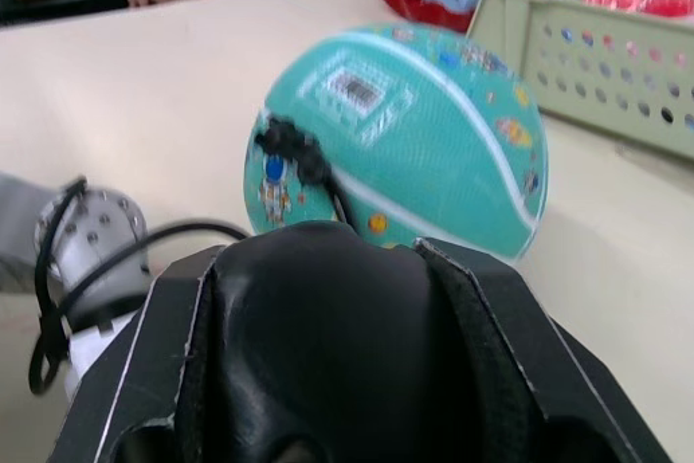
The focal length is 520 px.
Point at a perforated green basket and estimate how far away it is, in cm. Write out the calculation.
Pixel: (618, 71)
Edges: (576, 119), (609, 10)
Span in pixels = √((609 − 576)² + (119 − 10)²) = 114 px
Actual span ≈ 10.3 cm
Depth = focal length × actual span / span in pixels = 520 × 10.3 / 114 = 47.0 cm
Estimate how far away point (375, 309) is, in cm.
7.1
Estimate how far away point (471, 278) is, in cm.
7.2
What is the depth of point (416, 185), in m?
0.26
